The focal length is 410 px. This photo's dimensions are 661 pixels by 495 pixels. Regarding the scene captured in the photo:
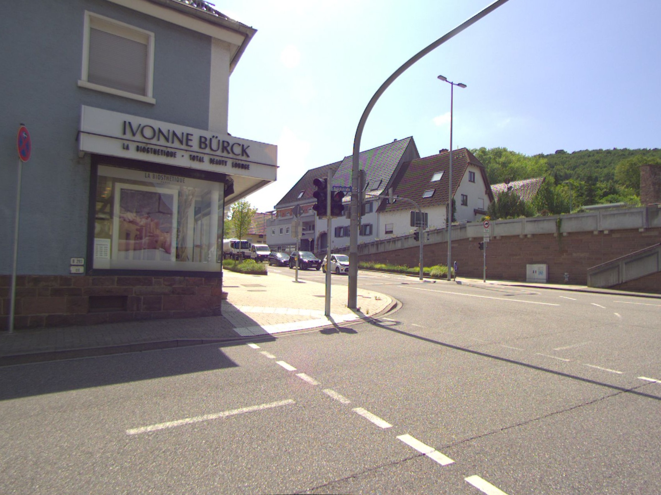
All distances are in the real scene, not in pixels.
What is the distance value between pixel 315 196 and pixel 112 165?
14.7 ft

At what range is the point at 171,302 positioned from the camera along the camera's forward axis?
8536 millimetres

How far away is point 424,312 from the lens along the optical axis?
420 inches

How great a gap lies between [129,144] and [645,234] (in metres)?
29.9

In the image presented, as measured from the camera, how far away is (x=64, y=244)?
7421mm

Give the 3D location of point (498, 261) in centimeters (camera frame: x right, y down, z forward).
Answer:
(1367, 109, 3415)

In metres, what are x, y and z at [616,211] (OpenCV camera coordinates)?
(18.39, -2.24, 27.28)

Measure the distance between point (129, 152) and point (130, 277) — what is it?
7.86 ft

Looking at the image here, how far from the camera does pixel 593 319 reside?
32.8ft

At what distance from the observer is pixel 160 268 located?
8428 millimetres

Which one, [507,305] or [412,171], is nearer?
[507,305]

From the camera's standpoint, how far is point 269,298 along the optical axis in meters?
11.5

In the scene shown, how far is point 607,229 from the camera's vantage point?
28.1 metres

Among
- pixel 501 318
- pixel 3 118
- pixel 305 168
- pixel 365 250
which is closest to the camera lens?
pixel 3 118

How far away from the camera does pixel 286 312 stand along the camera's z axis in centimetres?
954

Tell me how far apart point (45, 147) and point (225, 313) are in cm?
464

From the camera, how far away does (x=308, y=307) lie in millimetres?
10531

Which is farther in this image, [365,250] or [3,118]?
[365,250]

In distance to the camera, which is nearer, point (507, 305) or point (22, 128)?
point (22, 128)

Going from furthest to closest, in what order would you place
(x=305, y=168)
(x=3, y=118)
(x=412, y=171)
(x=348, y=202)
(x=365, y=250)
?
(x=305, y=168) → (x=412, y=171) → (x=365, y=250) → (x=348, y=202) → (x=3, y=118)

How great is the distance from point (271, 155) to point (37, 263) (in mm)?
5122

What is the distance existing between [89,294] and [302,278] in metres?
13.9

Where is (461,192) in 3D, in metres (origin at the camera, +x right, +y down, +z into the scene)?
(14.45, -5.92, 45.97)
